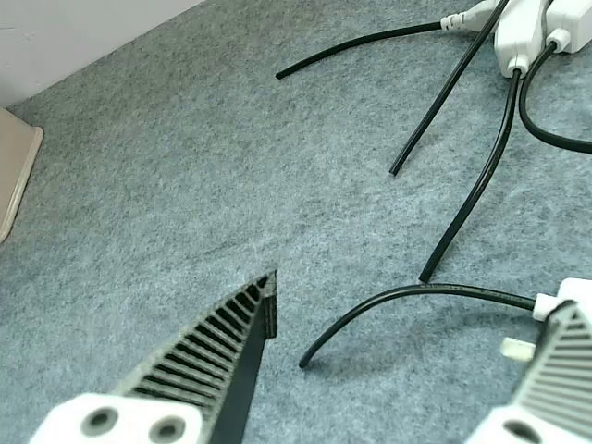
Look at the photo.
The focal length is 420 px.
Of point [124, 103] and point [323, 93], the one nearer the lens is point [323, 93].
Point [77, 153] sits 40.0 centimetres from the camera.
The camera sees point [135, 203] at a depth of 33.3 centimetres.
Looking through the camera, point [289, 134] is about 29.4 centimetres away.
Taking depth into account, point [77, 153] and point [240, 418] are 37.2 centimetres apart.
The camera depth at point [16, 140] is 44.6 centimetres.
Relative to the camera, point [240, 418] sits at a depth of 9.7 centimetres.
